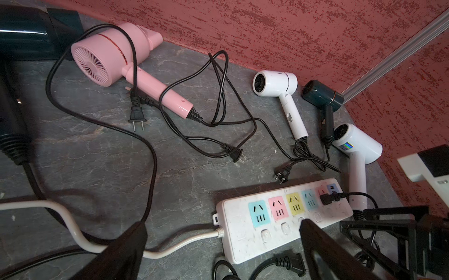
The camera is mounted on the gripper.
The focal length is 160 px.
### Relative to the claw's center line in the wrist camera, how far up or down is the white blow dryer at (273,84) (m)? Tell me briefly.
0.021 metres up in the wrist view.

### How should I move, left or right, to get my gripper in line with the black plug at (281,173)? Answer in a sentence.
It's right for the black plug at (281,173).

### Lateral offset direction of the white blow dryer at (273,84) relative to the TCP: left or right? Tell me briefly.
Right.

### Which side would I find the power strip at (259,220) on relative to my fingers, left or right? Tell me briefly.
Should be right.

### Operator question: is the pink blow dryer at (102,54) on the right of the gripper? True or false?
false

